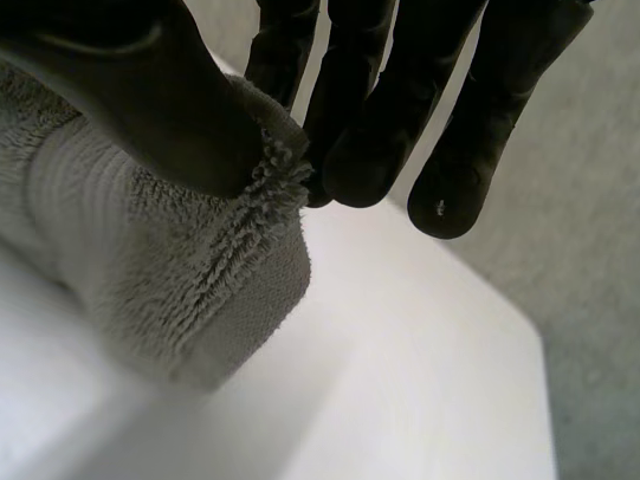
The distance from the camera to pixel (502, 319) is 63 centimetres.
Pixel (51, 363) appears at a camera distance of 22 centimetres.
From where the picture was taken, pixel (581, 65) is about 58 centimetres away.
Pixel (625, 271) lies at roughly 64 centimetres from the camera.
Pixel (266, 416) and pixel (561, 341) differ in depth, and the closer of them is pixel (266, 416).
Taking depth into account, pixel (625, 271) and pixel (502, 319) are 18 centimetres apart.
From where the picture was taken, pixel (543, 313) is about 69 centimetres away.
